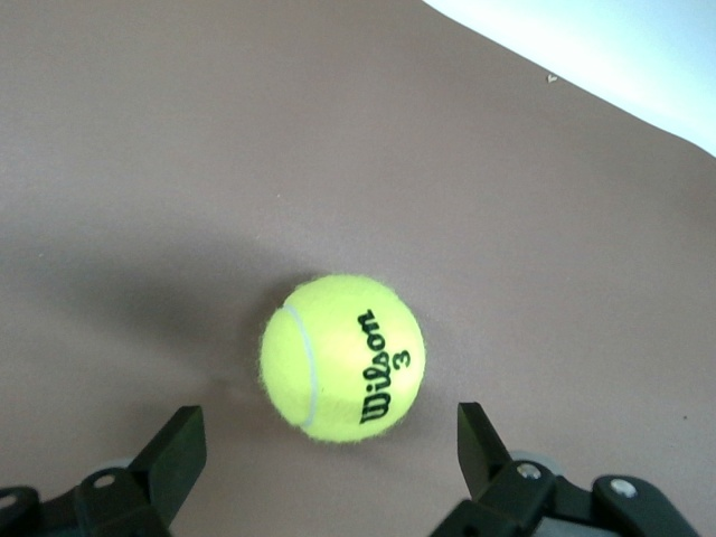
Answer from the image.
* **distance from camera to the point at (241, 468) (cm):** 20.0
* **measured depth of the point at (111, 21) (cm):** 21.5
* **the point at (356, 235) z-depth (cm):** 22.2
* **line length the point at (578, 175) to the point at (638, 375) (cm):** 11.7
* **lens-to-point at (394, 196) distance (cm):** 22.8
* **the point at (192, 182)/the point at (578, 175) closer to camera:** point at (192, 182)
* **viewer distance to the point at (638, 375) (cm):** 23.9
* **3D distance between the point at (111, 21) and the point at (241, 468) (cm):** 22.8
